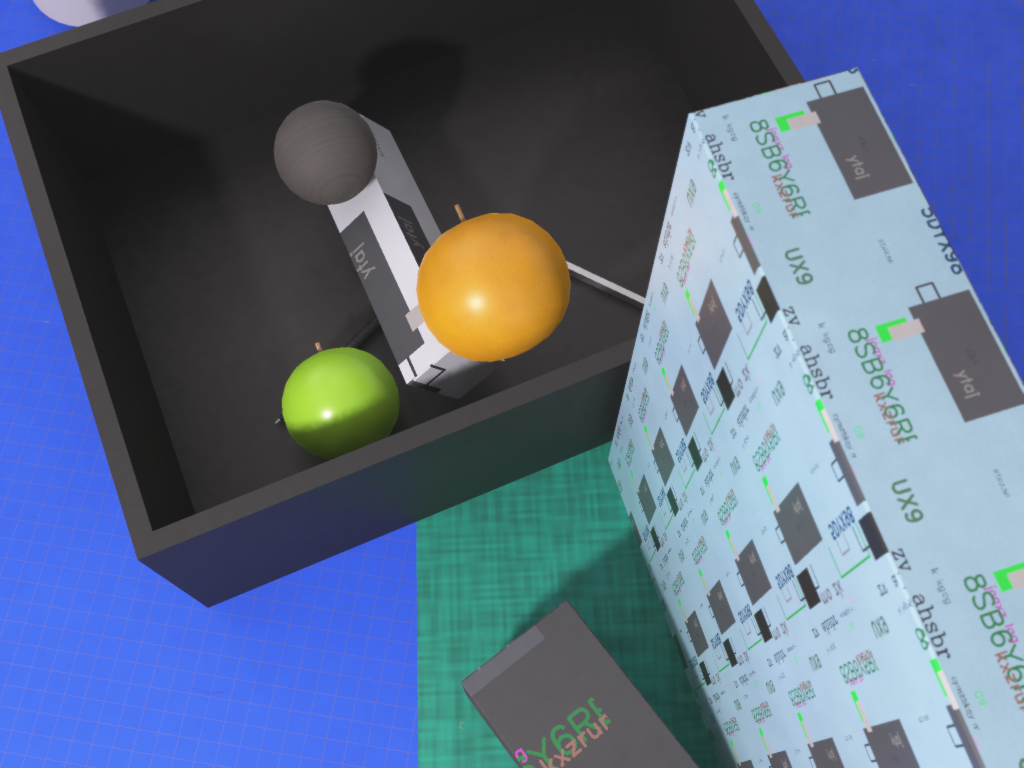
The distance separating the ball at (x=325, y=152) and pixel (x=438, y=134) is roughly 14 cm.
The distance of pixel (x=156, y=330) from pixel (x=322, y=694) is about 24 cm.
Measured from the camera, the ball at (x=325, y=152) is 59 cm away.
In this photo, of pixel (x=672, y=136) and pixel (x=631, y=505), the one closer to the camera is pixel (x=631, y=505).
